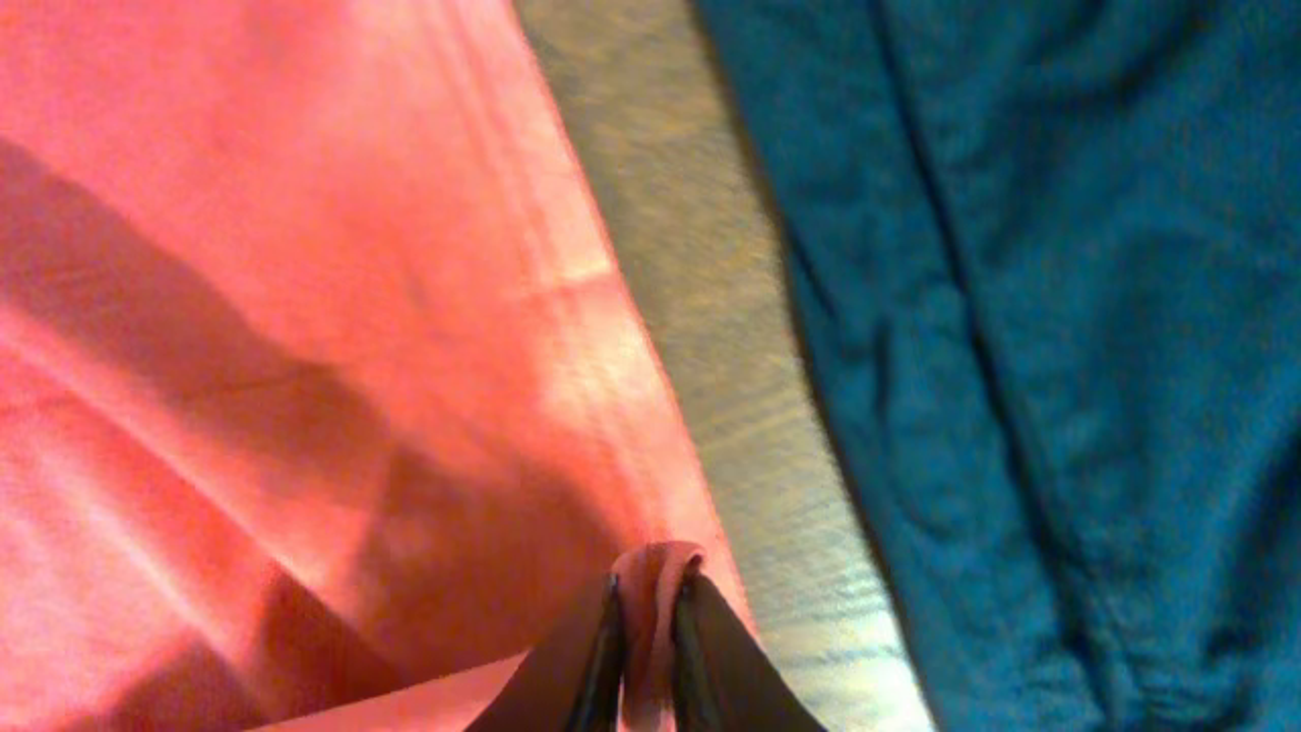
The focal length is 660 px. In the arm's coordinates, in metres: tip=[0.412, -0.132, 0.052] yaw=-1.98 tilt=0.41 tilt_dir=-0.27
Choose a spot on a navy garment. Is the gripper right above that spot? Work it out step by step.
Navy garment: at (1031, 153)
Going straight down, the gripper lands at: (660, 507)
Gap right in the picture ~ 0.079 m
Gap up in the picture ~ 0.078 m
Picture right, in the arm's axes = (cos(yaw), sin(yaw)) = (cos(-1.98), sin(-1.98)) = (-0.398, -0.917)
Picture up, in the arm's axes = (-sin(yaw), cos(yaw)) = (0.917, -0.398)
Move = gap right * picture right + gap up * picture up = 0.079 * (-0.398, -0.917) + 0.078 * (0.917, -0.398) = (0.040, -0.103) m
New position = tip + move = (0.412, -0.132) + (0.040, -0.103) = (0.452, -0.235) m
Distance to move = sqrt(0.040**2 + (-0.103)**2) = 0.110 m
Lined up (within 0.02 m)? 0.110 >= 0.02, so no
